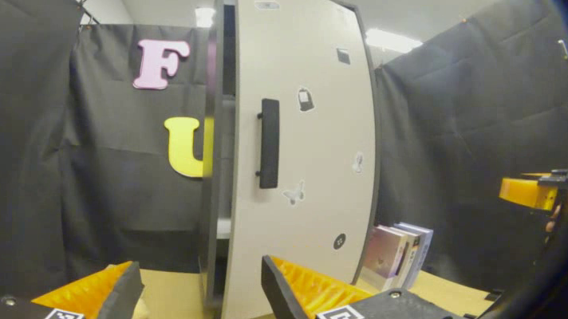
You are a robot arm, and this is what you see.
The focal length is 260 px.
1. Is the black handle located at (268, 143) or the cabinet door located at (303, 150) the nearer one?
The black handle
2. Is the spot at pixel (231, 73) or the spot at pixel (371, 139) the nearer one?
The spot at pixel (231, 73)
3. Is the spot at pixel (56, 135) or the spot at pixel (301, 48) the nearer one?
The spot at pixel (301, 48)
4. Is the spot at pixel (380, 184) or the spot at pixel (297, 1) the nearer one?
The spot at pixel (297, 1)
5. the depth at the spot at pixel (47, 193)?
Around 31.5 inches
